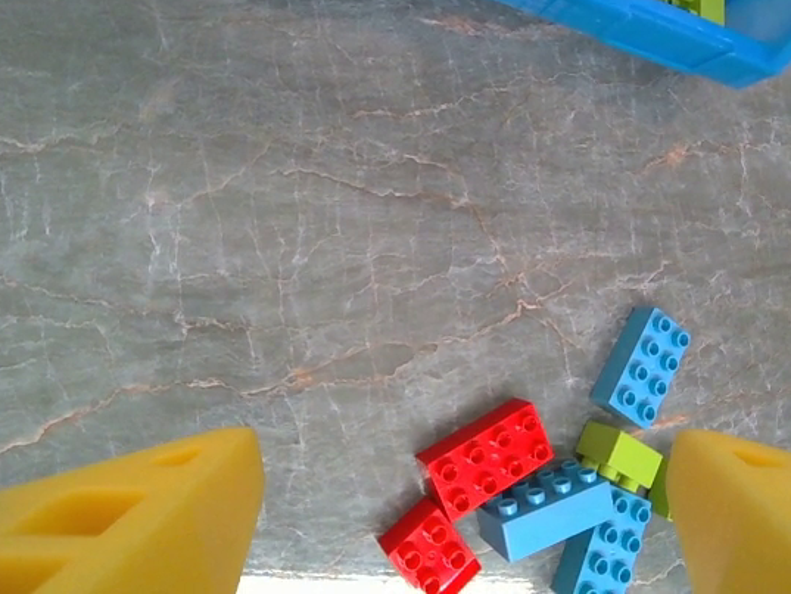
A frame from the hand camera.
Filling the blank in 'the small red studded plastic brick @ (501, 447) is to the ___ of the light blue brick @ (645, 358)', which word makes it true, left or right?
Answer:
left
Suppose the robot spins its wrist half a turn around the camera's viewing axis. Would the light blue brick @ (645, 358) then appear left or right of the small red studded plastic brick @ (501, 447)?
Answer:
left
